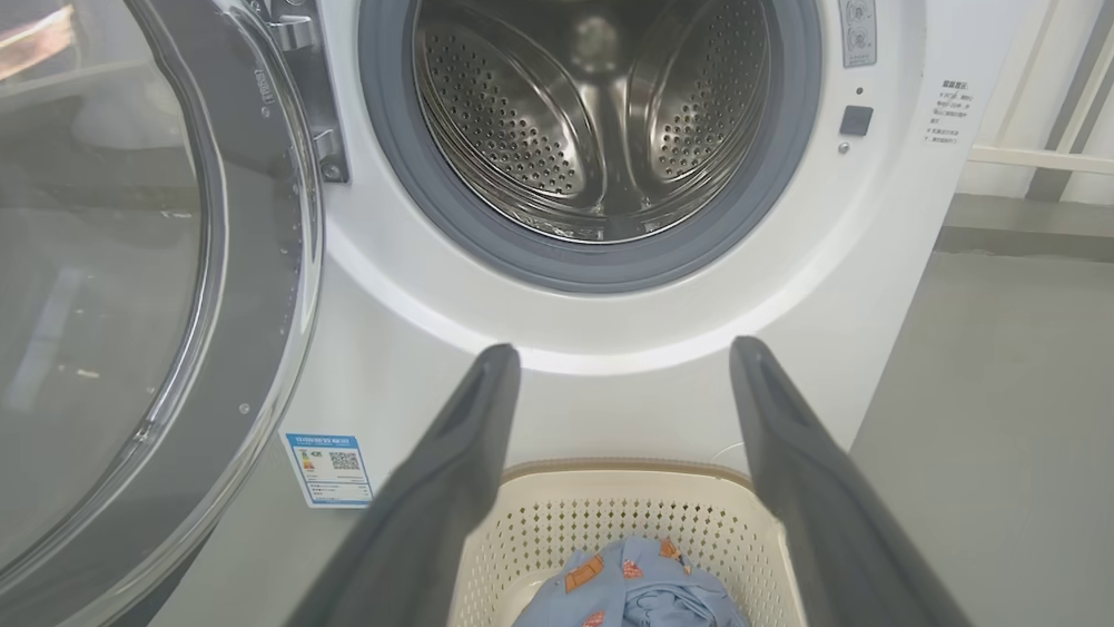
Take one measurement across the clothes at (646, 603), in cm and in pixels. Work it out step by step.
Actual size ≈ 16.7 cm
Opposite edges: (529, 603), (736, 603)
Apparent size = 736 - 529 = 207 px
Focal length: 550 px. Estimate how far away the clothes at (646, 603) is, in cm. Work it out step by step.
Distance = focal length * actual size / apparent size = 550 * 16.7 / 207 = 44.4 cm
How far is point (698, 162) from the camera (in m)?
0.438
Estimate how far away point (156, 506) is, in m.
0.196
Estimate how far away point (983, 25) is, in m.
0.362
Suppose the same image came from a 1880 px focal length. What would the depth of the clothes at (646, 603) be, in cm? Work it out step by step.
Distance = focal length * actual size / apparent size = 1880 * 16.7 / 207 = 151.7 cm
